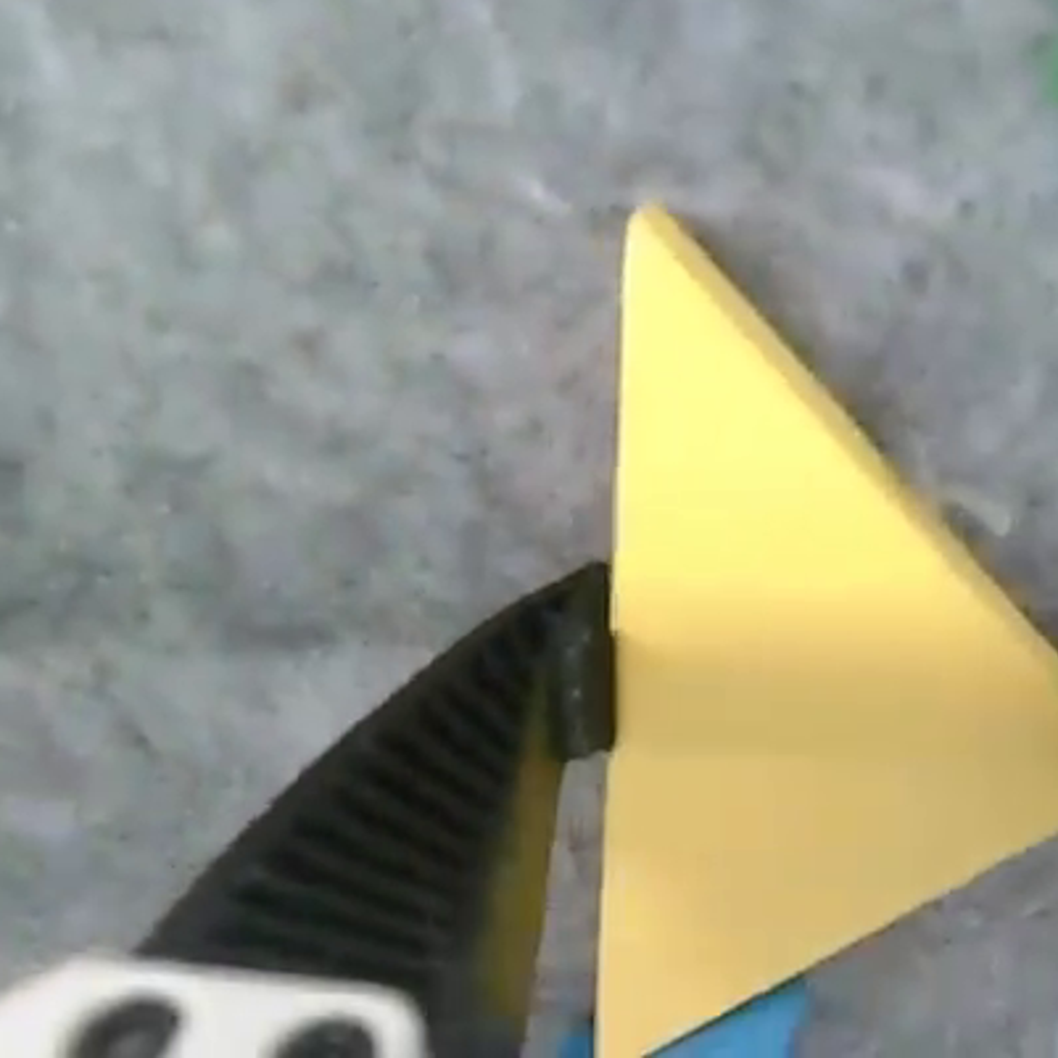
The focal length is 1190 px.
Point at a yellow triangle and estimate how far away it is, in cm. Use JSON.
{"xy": [853, 729], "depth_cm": 11.1}
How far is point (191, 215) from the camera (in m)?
0.10
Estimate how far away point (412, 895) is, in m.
0.08
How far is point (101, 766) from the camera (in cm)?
12.5
